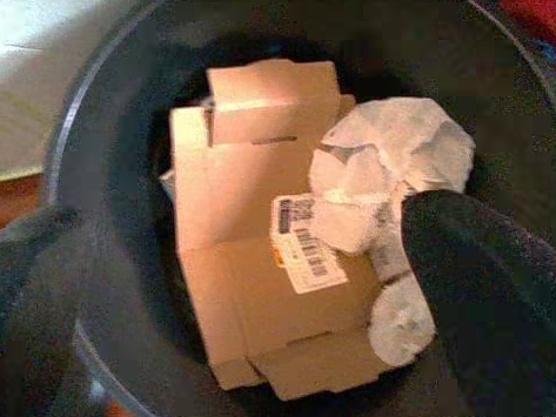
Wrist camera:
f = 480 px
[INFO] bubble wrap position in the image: not in this picture
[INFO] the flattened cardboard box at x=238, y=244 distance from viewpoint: 41.7 centimeters
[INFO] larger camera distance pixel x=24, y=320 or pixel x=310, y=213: pixel x=310, y=213
